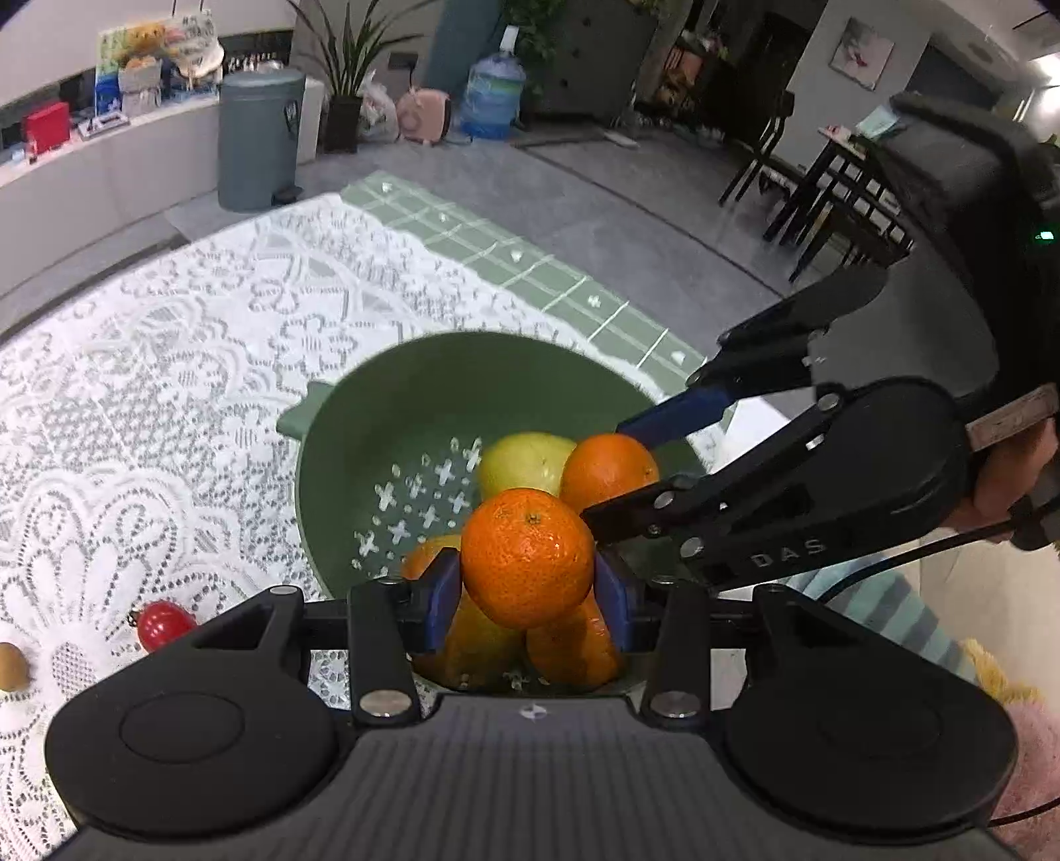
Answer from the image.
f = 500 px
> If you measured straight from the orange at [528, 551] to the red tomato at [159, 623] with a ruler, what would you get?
178 mm
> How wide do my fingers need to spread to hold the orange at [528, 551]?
40 mm
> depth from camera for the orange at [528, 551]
137 mm
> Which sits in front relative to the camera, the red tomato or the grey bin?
the red tomato
